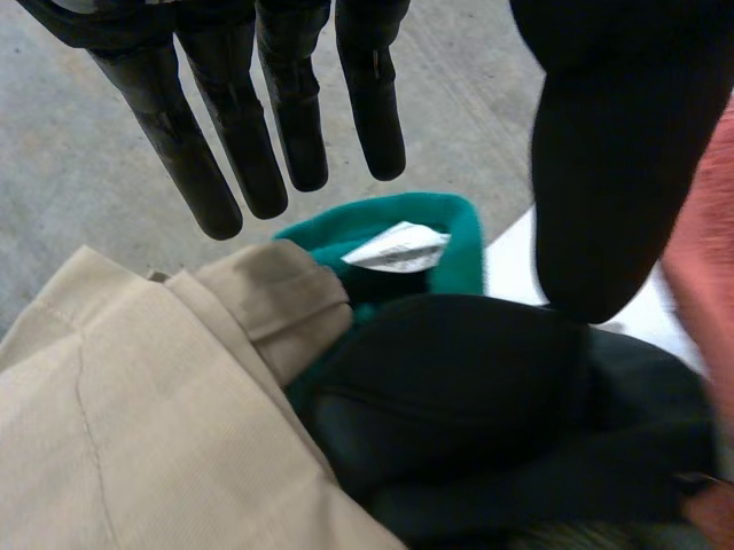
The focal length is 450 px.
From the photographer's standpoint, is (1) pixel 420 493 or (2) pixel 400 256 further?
(2) pixel 400 256

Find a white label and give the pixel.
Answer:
(395, 246)

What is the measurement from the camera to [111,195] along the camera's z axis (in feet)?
1.583

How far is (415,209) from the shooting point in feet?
0.723

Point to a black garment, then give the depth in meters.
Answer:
[459, 390], 0.132 meters

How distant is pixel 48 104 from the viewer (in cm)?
46.4

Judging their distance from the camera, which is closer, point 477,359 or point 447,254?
point 477,359

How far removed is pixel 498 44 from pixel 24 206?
0.548m

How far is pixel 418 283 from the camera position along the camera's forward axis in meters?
0.195

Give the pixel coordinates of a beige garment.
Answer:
(138, 423)

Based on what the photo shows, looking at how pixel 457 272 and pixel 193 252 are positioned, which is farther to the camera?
pixel 193 252

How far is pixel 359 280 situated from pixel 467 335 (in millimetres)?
72

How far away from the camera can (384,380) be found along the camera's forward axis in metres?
0.136

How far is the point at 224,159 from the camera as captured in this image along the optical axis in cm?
48.8

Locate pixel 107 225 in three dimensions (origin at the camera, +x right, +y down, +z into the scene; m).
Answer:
(-0.284, -0.059, 0.486)

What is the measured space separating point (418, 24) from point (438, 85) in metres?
0.068

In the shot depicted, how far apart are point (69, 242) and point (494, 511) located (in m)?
0.519

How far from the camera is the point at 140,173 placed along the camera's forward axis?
0.483m

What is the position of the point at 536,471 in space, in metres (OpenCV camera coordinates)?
(0.049, 0.056, 0.130)

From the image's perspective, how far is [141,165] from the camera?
482 millimetres

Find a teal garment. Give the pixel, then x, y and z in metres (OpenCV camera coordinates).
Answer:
(446, 246), at (0.033, -0.013, 0.190)
